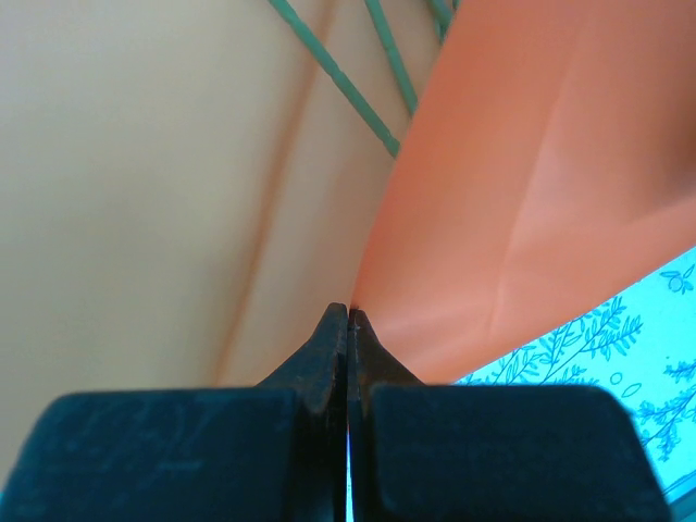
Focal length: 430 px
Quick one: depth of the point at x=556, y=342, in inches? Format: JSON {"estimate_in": 8}
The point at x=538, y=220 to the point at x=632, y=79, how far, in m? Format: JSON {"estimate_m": 0.07}
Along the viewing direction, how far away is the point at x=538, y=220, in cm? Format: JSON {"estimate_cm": 18}
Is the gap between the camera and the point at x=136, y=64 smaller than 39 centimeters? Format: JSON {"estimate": true}
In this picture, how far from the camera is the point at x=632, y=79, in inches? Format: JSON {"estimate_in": 7}
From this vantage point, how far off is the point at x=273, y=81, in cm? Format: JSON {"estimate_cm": 17}
